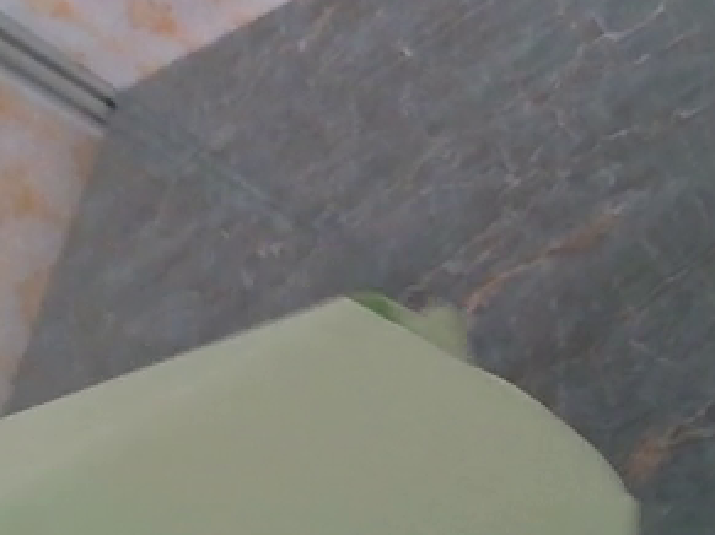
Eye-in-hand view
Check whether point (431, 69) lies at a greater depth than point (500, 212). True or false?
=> True.
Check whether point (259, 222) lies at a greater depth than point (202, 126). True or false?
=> False.
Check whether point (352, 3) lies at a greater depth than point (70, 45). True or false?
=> False.
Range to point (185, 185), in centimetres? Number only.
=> 68.1
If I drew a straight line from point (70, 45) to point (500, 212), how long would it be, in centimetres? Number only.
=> 54.2
